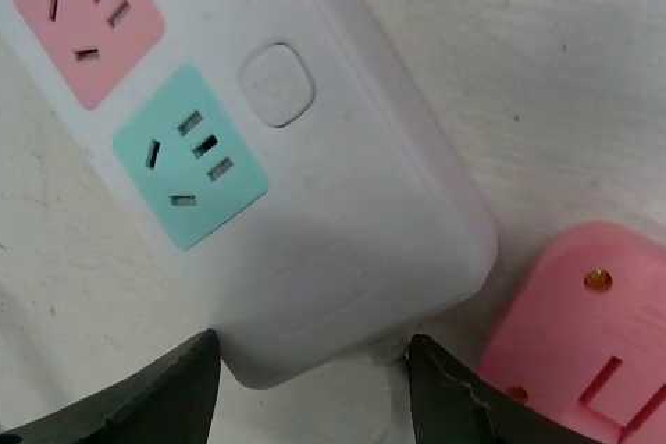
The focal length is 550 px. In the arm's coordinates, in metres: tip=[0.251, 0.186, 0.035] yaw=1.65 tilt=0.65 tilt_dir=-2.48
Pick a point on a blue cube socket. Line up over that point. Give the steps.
Blue cube socket: pixel (182, 149)
Spot straight below the gripper: (312, 347)
Offset right in the picture ≈ -0.028 m
Offset up in the picture ≈ 0.052 m
Picture right, in the arm's axes = (cos(yaw), sin(yaw)) = (cos(1.65), sin(1.65)) = (-0.079, 0.997)
Picture up, in the arm's axes = (-sin(yaw), cos(yaw)) = (-0.997, -0.079)
Move = offset right × picture right + offset up × picture up = -0.028 × (-0.079, 0.997) + 0.052 × (-0.997, -0.079) = (-0.050, -0.032) m
Goal = tip + move = (0.251, 0.186) + (-0.050, -0.032) = (0.201, 0.154) m
Distance to move = √((-0.050)² + (-0.032)²) = 0.059 m
Lined up before the move (within 0.02 m)? 0.059 ≥ 0.02, so no
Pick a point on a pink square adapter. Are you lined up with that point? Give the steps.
Pink square adapter: pixel (627, 341)
Spot straight below the gripper: (312, 347)
Offset right in the picture ≈ 0.076 m
Offset up in the picture ≈ 0.014 m
Picture right, in the arm's axes = (cos(yaw), sin(yaw)) = (cos(1.65), sin(1.65)) = (-0.079, 0.997)
Picture up, in the arm's axes = (-sin(yaw), cos(yaw)) = (-0.997, -0.079)
Move = offset right × picture right + offset up × picture up = 0.076 × (-0.079, 0.997) + 0.014 × (-0.997, -0.079) = (-0.020, 0.075) m
Goal = tip + move = (0.251, 0.186) + (-0.020, 0.075) = (0.231, 0.261) m
Distance to move = √((-0.020)² + 0.075²) = 0.078 m
Lined up (within 0.02 m)? 0.078 ≥ 0.02, so no
